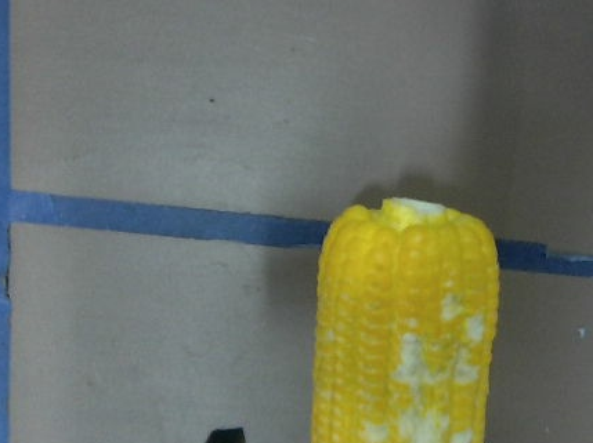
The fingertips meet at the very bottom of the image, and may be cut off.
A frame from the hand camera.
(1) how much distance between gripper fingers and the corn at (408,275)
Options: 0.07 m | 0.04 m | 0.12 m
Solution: 0.04 m
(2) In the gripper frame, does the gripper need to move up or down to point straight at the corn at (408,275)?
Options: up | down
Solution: up
